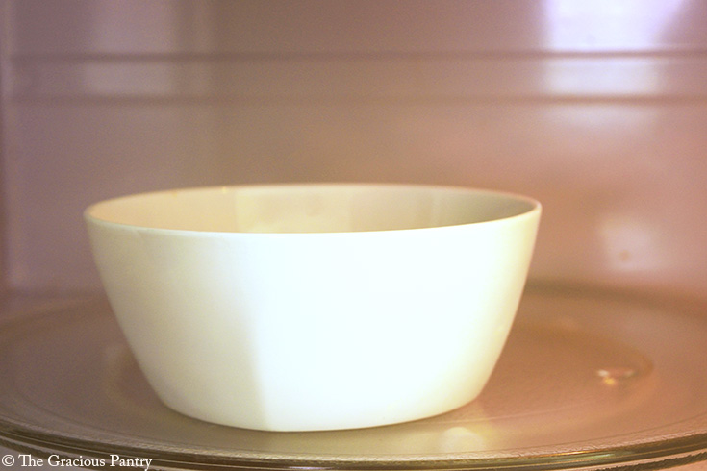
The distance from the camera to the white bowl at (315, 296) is 411 millimetres.
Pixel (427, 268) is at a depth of 417 millimetres.
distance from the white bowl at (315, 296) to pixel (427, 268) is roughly 39 millimetres
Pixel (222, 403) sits 435 millimetres from the camera.
